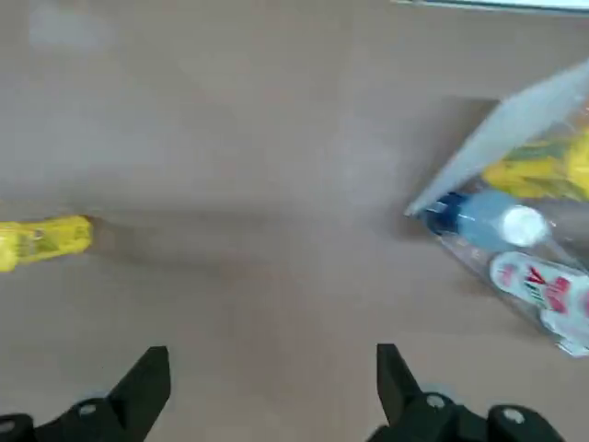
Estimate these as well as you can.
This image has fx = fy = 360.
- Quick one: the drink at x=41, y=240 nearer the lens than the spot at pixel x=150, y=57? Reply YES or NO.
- YES
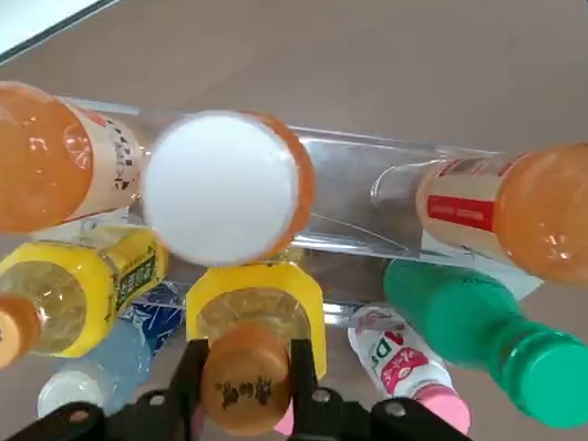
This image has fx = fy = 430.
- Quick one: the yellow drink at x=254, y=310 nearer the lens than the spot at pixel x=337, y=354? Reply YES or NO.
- YES
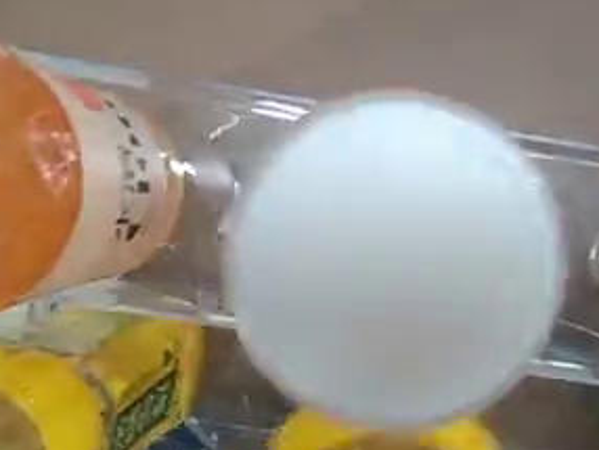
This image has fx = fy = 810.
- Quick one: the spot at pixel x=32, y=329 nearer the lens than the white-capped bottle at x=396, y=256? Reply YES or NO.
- NO
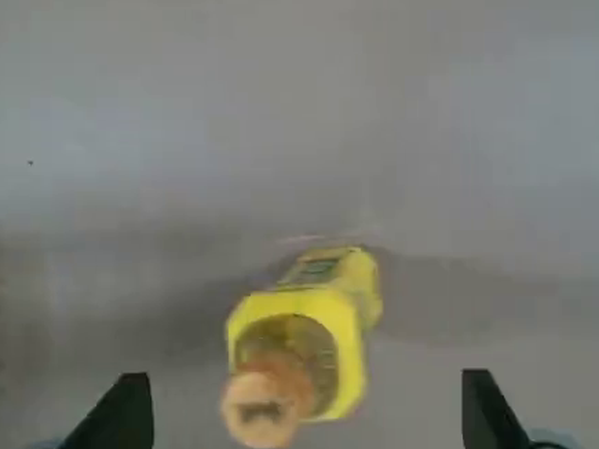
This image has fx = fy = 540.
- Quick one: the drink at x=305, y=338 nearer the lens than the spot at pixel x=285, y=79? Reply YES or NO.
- YES
